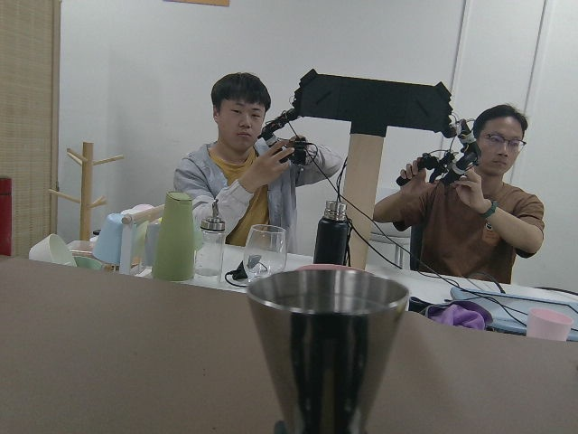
Q: Along the viewing direction, how far away is the spot at pixel (333, 243)?
A: 1709 mm
B: 942 mm
A: B
Q: Seen from the camera, which is farther off, the spot at pixel (90, 403) or the spot at pixel (484, 392)?
A: the spot at pixel (90, 403)
B: the spot at pixel (484, 392)
A: B
Q: Please verify whether the lens is less than 90 mm from the spot at pixel (279, 315).
A: Yes
B: No
A: B
